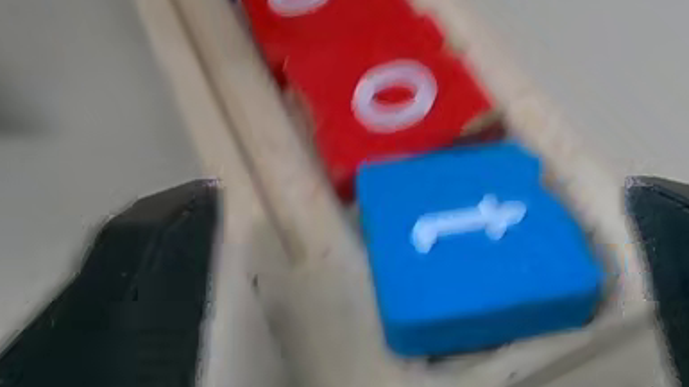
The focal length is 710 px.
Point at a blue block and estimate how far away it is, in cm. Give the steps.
Location: (484, 264)
Edges: (370, 268), (577, 225)
Apparent size = sqrt((577 - 370)^2 + (268 - 225)^2) = 211 px
Physical size: about 3.1 cm
Depth = focal length * physical size / apparent size = 710 * 3.1 / 211 = 10.4 cm
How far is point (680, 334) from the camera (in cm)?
8.4
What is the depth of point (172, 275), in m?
0.080
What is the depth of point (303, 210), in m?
0.120
